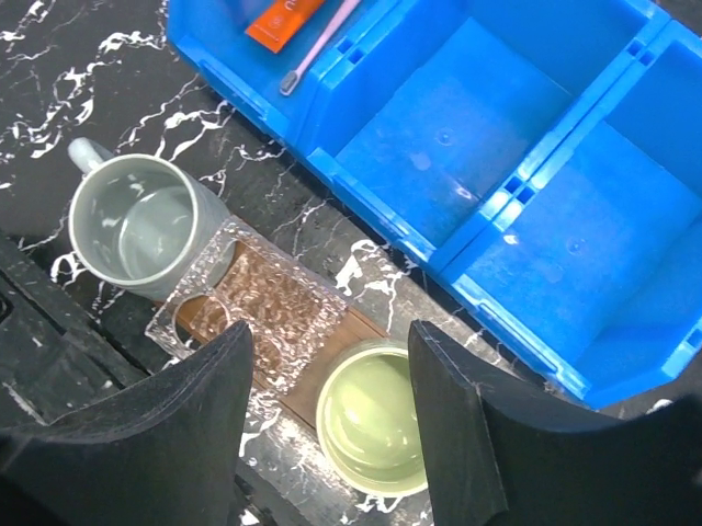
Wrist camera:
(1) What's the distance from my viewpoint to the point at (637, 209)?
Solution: 17.0in
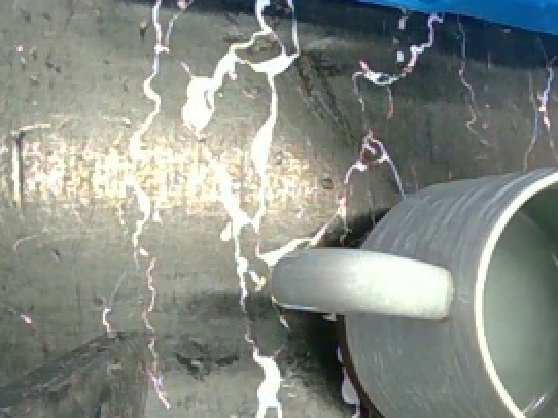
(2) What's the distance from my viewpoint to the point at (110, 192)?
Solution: 13.1in
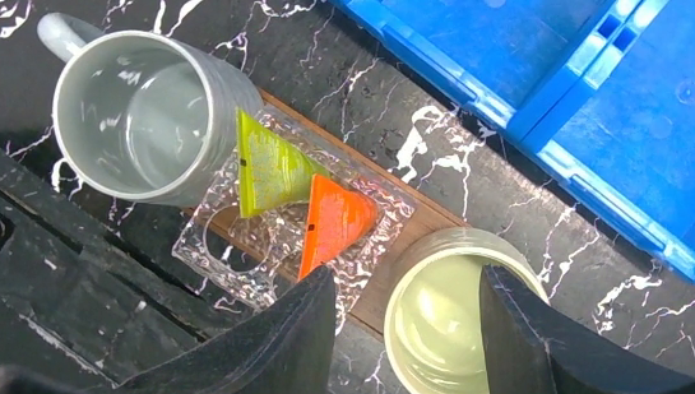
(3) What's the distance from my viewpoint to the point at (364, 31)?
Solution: 16.1in
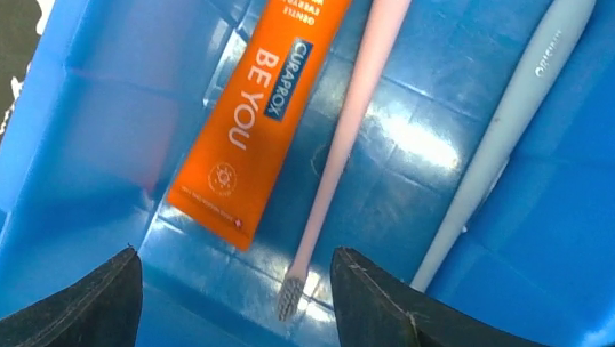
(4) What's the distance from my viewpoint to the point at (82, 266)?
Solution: 6.8in
